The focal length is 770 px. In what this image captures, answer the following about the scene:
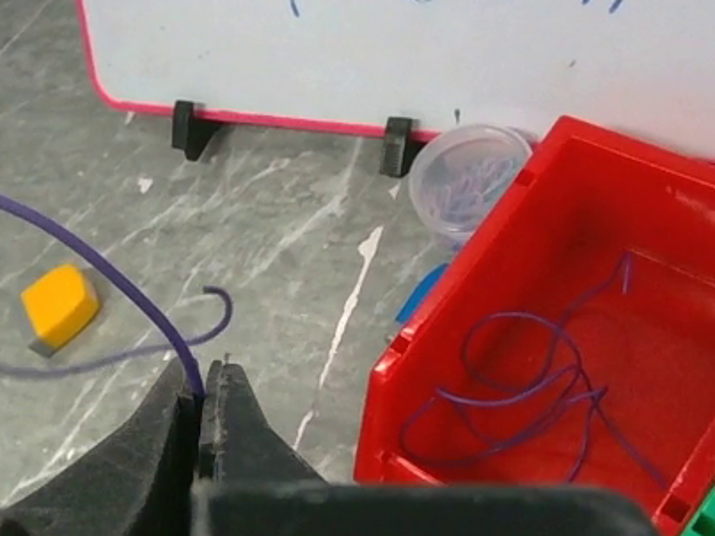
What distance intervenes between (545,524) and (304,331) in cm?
39.8

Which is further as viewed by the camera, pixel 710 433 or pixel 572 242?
pixel 572 242

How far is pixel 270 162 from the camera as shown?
49.4 centimetres

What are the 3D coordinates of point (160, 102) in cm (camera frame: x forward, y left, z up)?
(50.8, 13.3, 11.2)

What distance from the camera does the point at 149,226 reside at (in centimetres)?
50.2

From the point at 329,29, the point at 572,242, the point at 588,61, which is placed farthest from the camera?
the point at 329,29

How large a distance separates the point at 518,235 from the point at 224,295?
18.8cm

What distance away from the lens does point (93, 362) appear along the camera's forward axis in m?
0.464

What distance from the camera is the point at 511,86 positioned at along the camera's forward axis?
1.280 feet

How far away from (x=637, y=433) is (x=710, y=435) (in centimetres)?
8.1

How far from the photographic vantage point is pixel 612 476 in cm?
34.7

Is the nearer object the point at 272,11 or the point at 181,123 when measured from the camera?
the point at 272,11

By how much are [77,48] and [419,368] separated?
1.471 ft

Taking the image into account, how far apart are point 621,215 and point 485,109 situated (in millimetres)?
85

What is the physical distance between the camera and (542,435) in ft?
1.194

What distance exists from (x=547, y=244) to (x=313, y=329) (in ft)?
0.435

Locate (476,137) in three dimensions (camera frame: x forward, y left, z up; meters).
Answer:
(0.394, -0.057, 0.064)

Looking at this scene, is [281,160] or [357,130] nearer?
[357,130]

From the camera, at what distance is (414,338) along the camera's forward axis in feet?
1.049

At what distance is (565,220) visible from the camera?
376mm

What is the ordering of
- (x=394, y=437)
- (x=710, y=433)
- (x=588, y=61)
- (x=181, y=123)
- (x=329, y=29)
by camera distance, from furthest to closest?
(x=181, y=123) > (x=329, y=29) > (x=588, y=61) > (x=394, y=437) > (x=710, y=433)

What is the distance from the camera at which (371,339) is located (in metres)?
0.415

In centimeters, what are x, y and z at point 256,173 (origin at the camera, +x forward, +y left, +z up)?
(49.3, 6.6, 6.1)
